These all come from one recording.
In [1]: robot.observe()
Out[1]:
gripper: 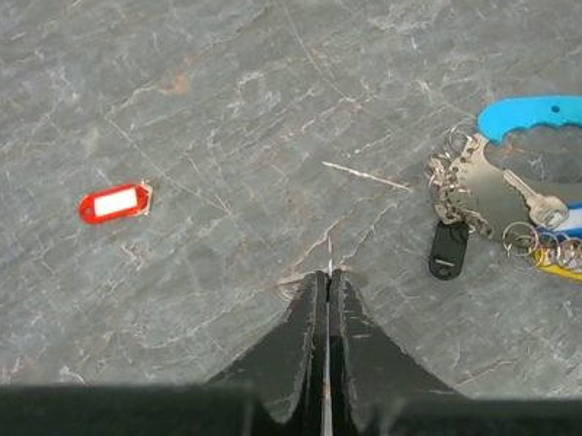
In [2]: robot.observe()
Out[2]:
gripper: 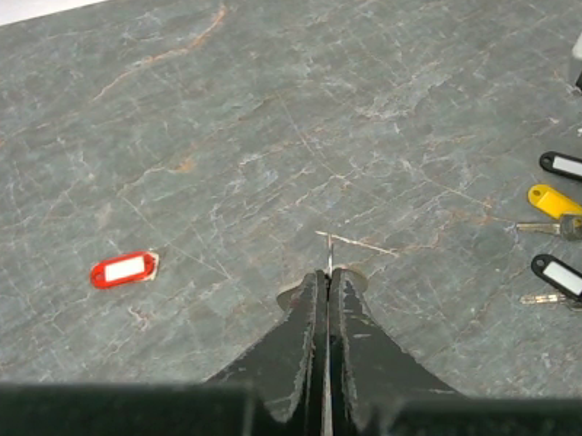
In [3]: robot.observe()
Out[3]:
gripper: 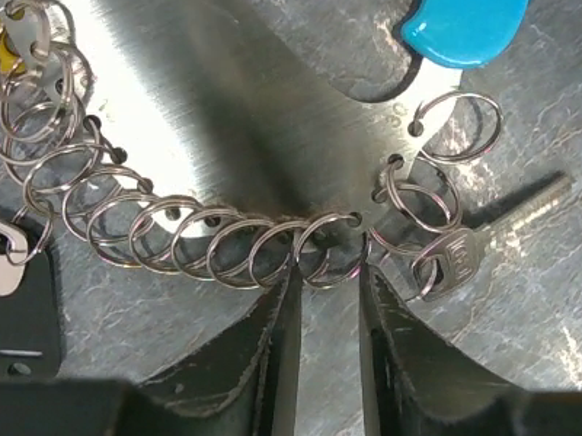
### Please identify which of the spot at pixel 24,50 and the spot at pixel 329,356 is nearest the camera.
The spot at pixel 24,50.

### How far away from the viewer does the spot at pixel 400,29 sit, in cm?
About 13.5 cm.

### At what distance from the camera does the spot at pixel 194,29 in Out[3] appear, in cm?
About 13.6 cm.

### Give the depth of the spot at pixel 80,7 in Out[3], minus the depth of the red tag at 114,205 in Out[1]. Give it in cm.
-27.9 cm.

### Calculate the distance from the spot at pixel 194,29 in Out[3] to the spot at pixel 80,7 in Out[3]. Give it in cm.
About 2.6 cm.

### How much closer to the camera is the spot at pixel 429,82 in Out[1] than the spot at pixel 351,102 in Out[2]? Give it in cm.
9.6 cm.

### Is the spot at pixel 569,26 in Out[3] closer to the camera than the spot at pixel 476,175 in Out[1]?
Yes.

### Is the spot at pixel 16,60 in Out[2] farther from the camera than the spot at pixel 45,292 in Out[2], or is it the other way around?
The spot at pixel 16,60 in Out[2].

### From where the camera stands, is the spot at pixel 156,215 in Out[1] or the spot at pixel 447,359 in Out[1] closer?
The spot at pixel 447,359 in Out[1].

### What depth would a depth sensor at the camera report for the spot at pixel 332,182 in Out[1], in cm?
About 40.6 cm.

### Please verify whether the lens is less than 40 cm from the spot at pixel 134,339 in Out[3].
Yes.

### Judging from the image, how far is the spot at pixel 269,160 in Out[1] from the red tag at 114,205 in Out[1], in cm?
About 11.4 cm.

